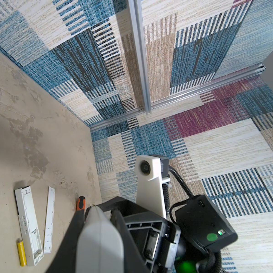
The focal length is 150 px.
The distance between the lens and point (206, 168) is 84 cm.
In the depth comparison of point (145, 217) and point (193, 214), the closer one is point (145, 217).
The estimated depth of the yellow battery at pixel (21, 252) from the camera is 27 cm.
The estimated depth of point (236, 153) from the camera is 85 cm.
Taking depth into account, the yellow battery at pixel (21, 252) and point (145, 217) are 28 cm apart.
